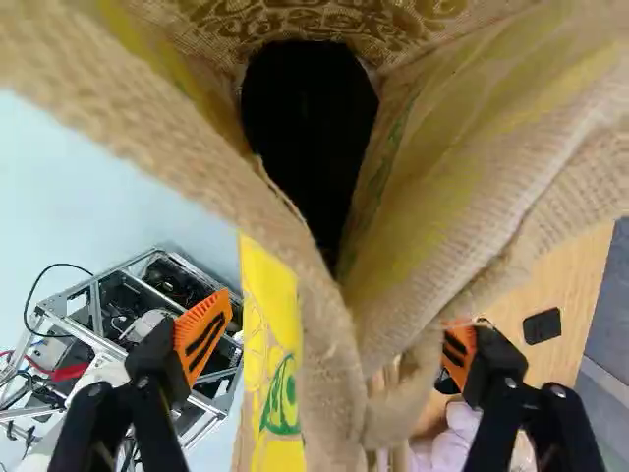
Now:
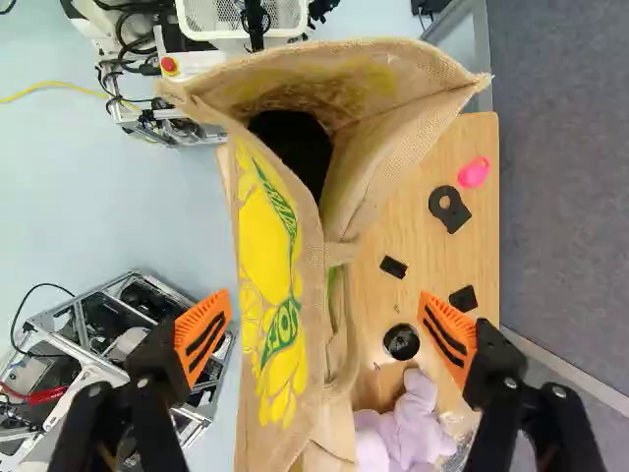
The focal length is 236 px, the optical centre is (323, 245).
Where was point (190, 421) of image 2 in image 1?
[204, 412]
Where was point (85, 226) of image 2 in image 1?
[112, 198]
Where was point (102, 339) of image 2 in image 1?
[124, 318]
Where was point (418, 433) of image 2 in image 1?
out of view
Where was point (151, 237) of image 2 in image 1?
[176, 211]
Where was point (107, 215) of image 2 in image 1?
[132, 187]
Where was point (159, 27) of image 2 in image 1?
out of view
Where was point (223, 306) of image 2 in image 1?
on the gripper
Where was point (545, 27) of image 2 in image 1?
out of view
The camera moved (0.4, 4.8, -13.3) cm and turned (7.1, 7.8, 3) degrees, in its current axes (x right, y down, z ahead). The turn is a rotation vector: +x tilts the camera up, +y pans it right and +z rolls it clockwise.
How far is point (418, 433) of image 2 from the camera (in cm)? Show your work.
In image 1: out of view, so can't triangulate
Depth ≈ 51.5 cm
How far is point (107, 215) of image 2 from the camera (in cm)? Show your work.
In image 1: (132, 187)
Lens distortion: small
Without the rotation = (132, 187) rotated by (-7.1, -7.8, -3) degrees = (75, 224)
Shift in x = 75 - 107 = -32 px
Pixels from centre = 75 - 323 = -248 px
Depth = (focal length · move right - pixels from centre · move ahead) / shift = (236 · 0.4 - (-248) · (-13.3)) / (-32) = (94.4 - 3298.4) / (-32) = -3204 / (-32) = 100.1 cm
